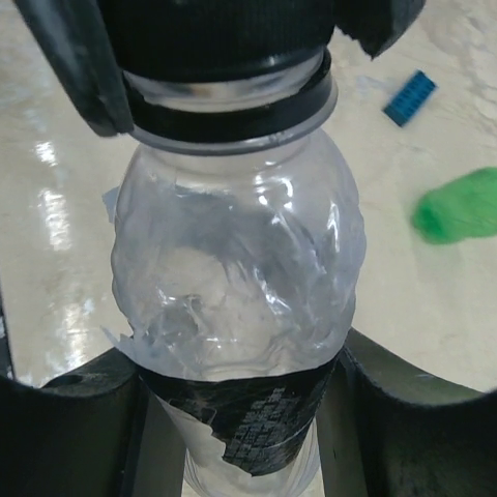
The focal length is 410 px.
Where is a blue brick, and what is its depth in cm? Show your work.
Position in the image: (406, 104)
Opposite edges: (392, 119), (428, 78)
Apparent size = √((428 - 392)² + (119 - 78)²) = 55 px
Physical size ≈ 6.6 cm
Distance from the camera = focal length × physical size / apparent size = 410 × 6.6 / 55 = 49.2 cm
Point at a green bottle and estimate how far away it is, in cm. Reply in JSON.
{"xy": [481, 204], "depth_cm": 36.2}
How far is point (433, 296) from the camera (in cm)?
46.0
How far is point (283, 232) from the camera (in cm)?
6.1
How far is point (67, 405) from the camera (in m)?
0.044
